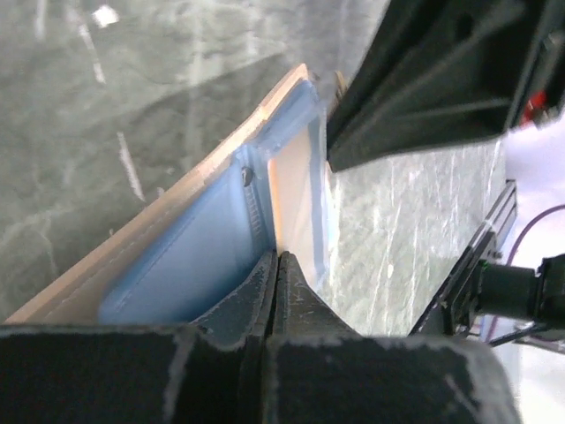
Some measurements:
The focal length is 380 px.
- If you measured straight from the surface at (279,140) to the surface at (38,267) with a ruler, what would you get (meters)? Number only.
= 0.092
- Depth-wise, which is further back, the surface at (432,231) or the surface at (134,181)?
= surface at (432,231)
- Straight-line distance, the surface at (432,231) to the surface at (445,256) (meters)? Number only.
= 0.051
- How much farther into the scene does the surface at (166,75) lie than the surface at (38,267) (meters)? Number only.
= 0.028
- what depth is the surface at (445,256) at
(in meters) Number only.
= 0.391
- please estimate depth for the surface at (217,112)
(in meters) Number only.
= 0.162
